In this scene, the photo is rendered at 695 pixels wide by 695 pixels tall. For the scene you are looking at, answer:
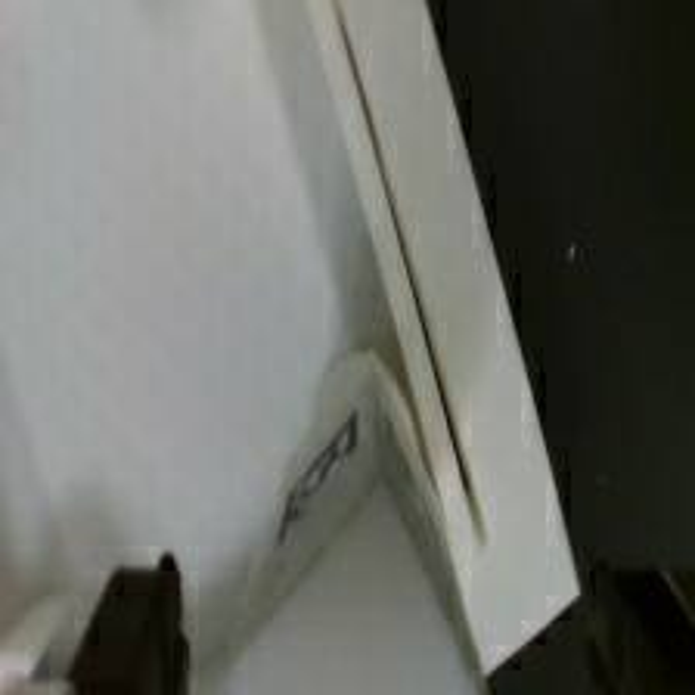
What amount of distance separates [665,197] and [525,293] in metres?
0.048

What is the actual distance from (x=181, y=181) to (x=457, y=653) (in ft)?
0.418

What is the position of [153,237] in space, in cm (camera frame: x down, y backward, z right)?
(-2.0, -16.4, -6.6)

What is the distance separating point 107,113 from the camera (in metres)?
0.162

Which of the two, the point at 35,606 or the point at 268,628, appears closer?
the point at 268,628

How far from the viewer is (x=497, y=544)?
0.460 ft

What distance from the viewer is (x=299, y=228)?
16.3 cm

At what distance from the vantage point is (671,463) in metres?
0.166

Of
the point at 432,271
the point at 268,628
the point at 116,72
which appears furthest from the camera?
the point at 116,72

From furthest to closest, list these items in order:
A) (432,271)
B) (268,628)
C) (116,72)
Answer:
(116,72)
(432,271)
(268,628)

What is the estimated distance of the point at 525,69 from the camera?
15.8 centimetres

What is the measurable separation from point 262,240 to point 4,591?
116mm

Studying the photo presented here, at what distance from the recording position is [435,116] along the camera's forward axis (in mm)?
133

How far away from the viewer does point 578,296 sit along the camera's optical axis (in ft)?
0.535

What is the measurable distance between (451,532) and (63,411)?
13.2 centimetres

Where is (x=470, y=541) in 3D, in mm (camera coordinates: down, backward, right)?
(32, -141, 34)

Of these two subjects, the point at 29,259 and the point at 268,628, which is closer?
the point at 268,628

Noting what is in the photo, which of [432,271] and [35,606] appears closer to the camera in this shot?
[432,271]

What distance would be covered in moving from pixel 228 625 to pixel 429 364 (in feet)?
0.298

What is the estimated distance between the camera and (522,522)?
140 mm

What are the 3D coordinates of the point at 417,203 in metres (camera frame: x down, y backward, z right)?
(-0.022, -0.135, 0.018)

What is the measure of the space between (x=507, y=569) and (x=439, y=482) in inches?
0.95

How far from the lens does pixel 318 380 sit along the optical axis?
16.6cm
